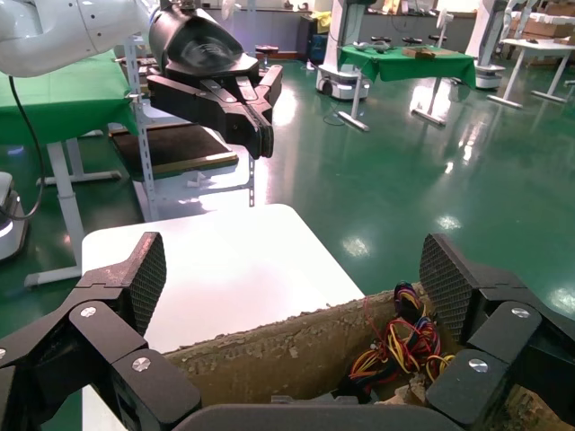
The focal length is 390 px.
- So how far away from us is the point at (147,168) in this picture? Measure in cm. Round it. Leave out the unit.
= 157
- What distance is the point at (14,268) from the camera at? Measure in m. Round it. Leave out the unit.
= 1.75
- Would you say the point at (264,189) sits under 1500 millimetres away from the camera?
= nope
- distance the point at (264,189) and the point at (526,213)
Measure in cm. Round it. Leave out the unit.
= 176
